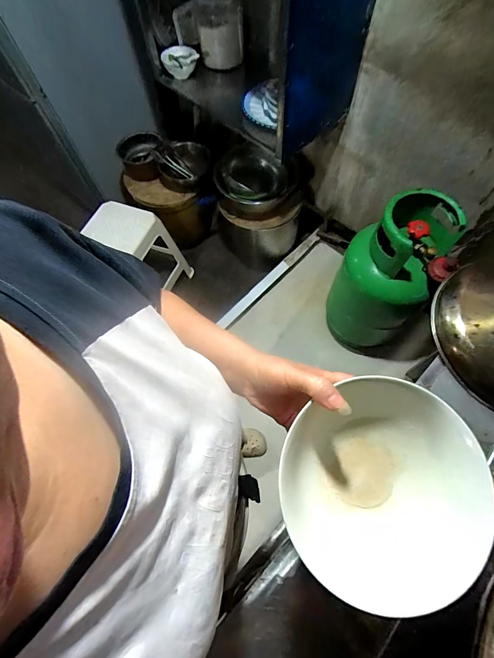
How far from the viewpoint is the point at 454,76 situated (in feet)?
2.91

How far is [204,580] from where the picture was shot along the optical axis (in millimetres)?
233

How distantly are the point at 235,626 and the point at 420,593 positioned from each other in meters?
0.41

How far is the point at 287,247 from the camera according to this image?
1603 mm

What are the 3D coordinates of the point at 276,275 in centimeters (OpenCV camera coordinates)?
(15.2, -27.8, 163.8)

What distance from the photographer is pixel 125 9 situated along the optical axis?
110.1cm

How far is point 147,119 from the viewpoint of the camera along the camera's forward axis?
53.95 inches

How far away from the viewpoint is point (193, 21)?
3.573ft

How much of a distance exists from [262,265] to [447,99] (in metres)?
1.00

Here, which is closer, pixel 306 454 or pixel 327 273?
pixel 306 454

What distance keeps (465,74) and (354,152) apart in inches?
15.75

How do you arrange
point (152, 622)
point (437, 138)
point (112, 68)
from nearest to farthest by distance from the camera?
point (152, 622), point (437, 138), point (112, 68)

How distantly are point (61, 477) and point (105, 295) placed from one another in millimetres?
123

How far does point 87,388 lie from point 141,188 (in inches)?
57.70

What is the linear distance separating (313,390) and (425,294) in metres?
0.84

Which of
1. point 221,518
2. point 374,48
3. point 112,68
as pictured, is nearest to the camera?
point 221,518

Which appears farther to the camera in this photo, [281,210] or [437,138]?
[281,210]

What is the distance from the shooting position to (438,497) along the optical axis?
29.1 centimetres

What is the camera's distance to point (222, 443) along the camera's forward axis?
0.896 feet

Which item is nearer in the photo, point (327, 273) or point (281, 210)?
point (281, 210)

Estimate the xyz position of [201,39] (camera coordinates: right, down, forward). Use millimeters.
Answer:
(-164, -1040, 1131)

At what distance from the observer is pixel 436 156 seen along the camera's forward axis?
105.6 centimetres

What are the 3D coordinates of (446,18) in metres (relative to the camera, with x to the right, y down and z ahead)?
(0.515, -0.800, 0.814)
